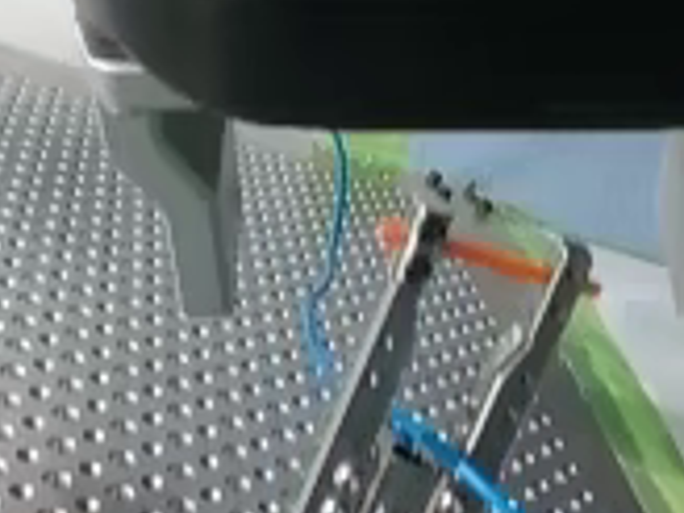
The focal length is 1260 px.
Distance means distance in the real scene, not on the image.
The straight-line distance between point (552, 306) and point (273, 452) is 26 centimetres.
Looking at point (531, 435) and point (552, 306), the camera sits closer to point (552, 306).
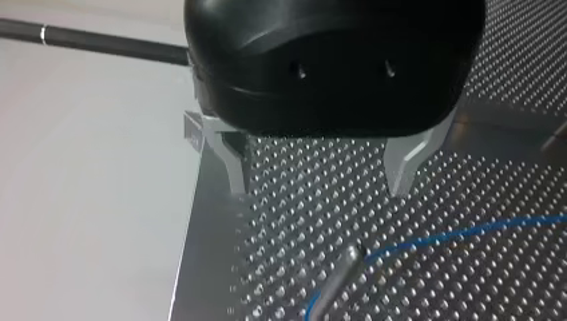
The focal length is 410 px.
The straight-line distance between point (519, 173) and point (480, 293) is 21 centimetres.
